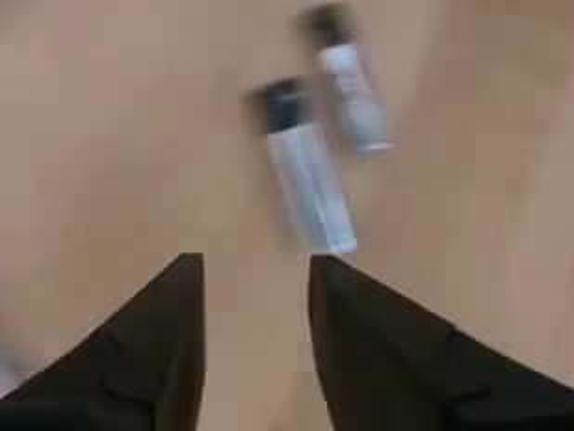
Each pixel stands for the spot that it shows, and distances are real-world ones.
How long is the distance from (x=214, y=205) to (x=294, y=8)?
2.35 inches

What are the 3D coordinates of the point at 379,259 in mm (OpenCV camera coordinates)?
(26, 12, 178)

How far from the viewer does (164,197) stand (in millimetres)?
160

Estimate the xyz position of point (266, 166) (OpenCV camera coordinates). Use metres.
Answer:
(-0.006, -0.014, 0.167)

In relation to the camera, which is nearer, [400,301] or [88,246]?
[400,301]

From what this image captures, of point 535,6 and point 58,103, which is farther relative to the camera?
point 535,6

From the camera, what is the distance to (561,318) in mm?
196

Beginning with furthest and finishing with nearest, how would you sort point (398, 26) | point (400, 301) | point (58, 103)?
point (398, 26), point (58, 103), point (400, 301)

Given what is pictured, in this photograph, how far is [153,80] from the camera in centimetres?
15.7

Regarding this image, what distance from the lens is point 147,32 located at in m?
0.16

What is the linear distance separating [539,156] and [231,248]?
0.10 m

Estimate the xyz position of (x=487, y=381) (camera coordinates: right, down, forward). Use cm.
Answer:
(2.0, 1.7, 6.6)

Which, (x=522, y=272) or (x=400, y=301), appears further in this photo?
(x=522, y=272)

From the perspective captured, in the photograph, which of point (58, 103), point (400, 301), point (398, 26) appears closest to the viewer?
point (400, 301)

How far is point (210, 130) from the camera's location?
162 mm

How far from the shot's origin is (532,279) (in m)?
0.19

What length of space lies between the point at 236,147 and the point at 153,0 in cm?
4.6

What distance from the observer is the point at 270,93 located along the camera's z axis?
0.16 metres

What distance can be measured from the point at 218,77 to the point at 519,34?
93 mm

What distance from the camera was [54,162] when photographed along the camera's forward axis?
151mm

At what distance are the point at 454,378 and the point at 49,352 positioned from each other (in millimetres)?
119

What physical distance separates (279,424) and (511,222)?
0.298ft

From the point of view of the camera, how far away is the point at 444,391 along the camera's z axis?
0.06 meters
